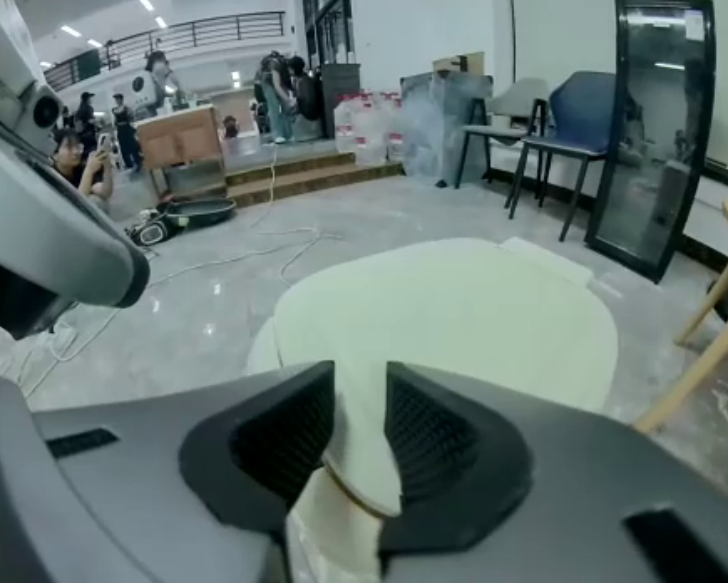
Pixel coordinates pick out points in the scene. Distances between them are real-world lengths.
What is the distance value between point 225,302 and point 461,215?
1.20 meters

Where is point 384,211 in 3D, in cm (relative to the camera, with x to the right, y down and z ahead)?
(11.6, -45.3, 139.0)

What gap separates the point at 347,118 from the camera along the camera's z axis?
1.85 m

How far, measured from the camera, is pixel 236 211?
5.156 ft

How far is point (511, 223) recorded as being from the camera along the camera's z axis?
116.3 centimetres

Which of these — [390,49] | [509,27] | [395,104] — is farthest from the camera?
[390,49]

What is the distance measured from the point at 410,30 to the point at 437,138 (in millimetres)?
1523

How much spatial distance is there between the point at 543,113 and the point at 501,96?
443 mm

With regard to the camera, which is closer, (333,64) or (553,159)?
(553,159)

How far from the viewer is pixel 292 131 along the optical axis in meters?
2.54

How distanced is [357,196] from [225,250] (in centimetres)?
92.7

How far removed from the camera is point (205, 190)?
175.2 centimetres

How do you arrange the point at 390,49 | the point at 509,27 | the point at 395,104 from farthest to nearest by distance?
1. the point at 390,49
2. the point at 395,104
3. the point at 509,27

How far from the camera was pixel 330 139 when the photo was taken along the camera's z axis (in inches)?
96.58

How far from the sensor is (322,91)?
7.285 ft

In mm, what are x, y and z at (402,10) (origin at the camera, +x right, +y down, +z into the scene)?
(418, -2827, 1608)

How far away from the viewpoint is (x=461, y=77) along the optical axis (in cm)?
122.6

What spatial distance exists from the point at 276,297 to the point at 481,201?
130.6cm

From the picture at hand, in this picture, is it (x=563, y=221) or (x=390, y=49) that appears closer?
(x=563, y=221)

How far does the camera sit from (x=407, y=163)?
190.2 cm

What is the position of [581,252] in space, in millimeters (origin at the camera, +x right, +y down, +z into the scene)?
(963, -134, 911)

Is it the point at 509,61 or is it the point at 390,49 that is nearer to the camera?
the point at 509,61

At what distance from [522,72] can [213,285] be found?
2447 mm
